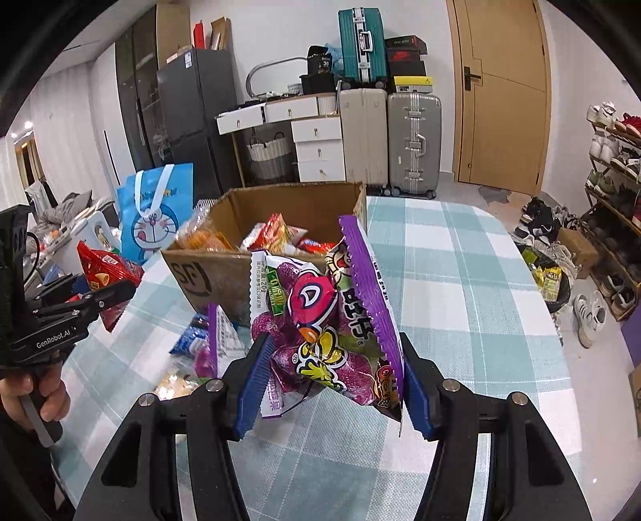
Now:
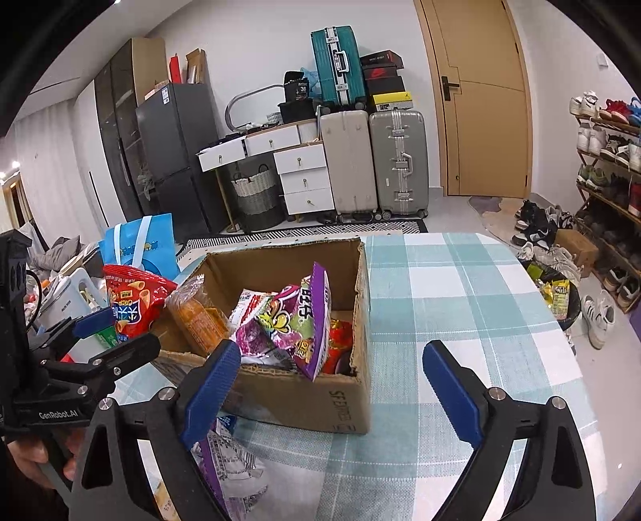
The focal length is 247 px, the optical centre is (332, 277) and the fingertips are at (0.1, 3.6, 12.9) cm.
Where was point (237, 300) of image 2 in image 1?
[250, 231]
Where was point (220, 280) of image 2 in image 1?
[237, 214]
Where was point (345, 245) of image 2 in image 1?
[349, 187]
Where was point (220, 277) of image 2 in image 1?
[238, 211]
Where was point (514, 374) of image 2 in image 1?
[490, 316]
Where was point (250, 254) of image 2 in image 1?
[267, 190]
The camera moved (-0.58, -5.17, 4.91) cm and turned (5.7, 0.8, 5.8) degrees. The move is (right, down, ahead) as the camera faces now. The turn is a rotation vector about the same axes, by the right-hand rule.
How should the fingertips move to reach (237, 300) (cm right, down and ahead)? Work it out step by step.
In image 1: (250, 231)
Lens distortion: too large to triangulate
Depth ≈ 32.3 cm
Right of the camera ≈ -13.1 cm
Down from the camera ≈ 3.2 cm
Offset = (right, down, depth) - fingertips = (-13.1, 3.2, 32.3) - (0.1, 3.6, 12.9) = (-13.2, -0.4, 19.4) cm
Is that point where the fingertips would close? no
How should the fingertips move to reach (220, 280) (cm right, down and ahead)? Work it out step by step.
In image 1: (237, 214)
Lens distortion: too large to triangulate
Depth ≈ 30.4 cm
Right of the camera ≈ -14.9 cm
Down from the camera ≈ 0.4 cm
Offset = (right, down, depth) - fingertips = (-14.9, 0.4, 30.4) - (0.1, 3.6, 12.9) = (-15.0, -3.2, 17.5) cm
Is that point where the fingertips would close? no
